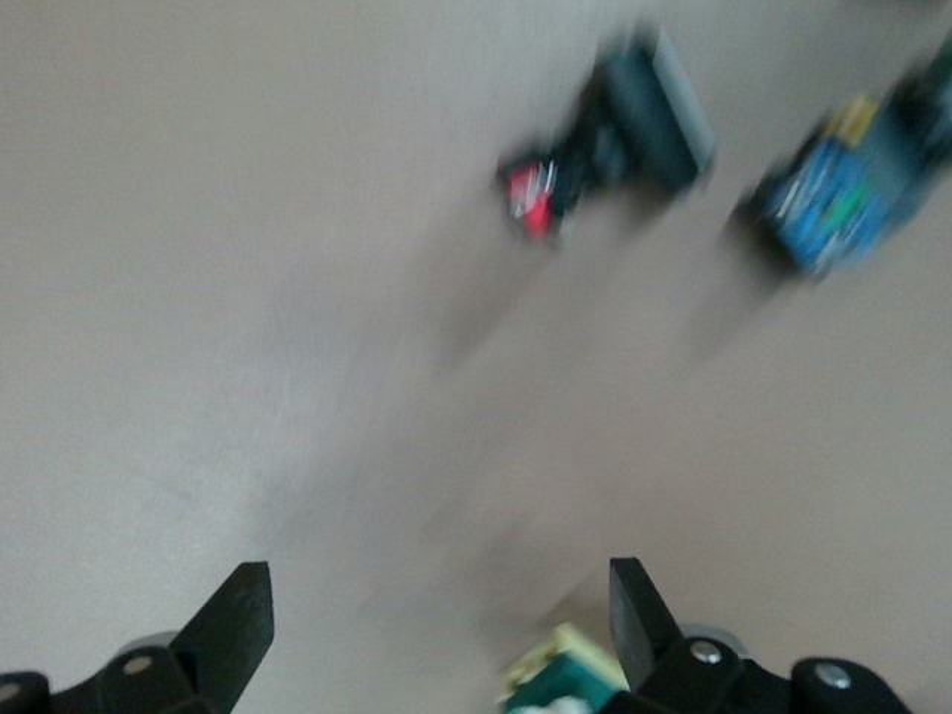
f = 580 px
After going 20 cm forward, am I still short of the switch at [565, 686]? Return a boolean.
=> false
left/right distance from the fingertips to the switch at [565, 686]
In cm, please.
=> right: 4.8 cm
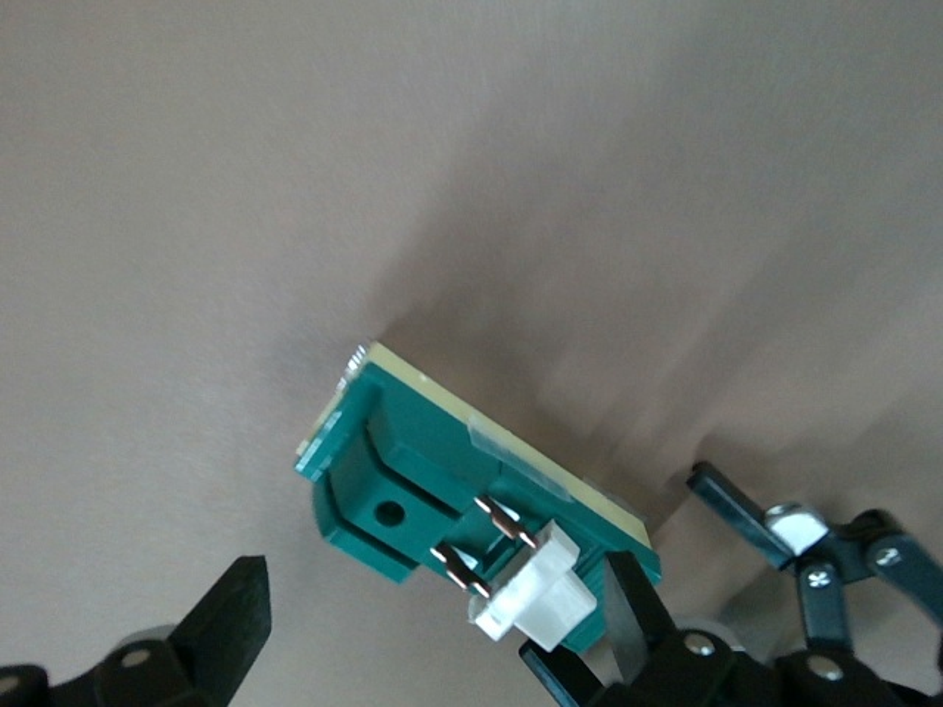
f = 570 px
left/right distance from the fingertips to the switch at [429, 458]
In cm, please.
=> left: 0.1 cm
